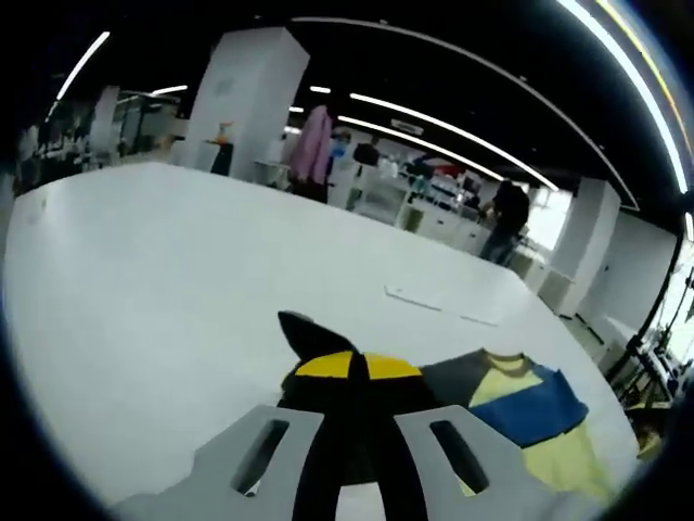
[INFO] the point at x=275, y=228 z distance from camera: 23.5 in
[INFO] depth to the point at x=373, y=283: 19.1 in
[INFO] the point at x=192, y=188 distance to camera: 28.1 in
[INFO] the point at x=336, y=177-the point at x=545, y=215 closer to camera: the point at x=336, y=177
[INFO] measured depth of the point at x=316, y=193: 69.7 in
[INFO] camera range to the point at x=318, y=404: 2.6 in
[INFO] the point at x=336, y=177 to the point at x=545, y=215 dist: 201.2 in
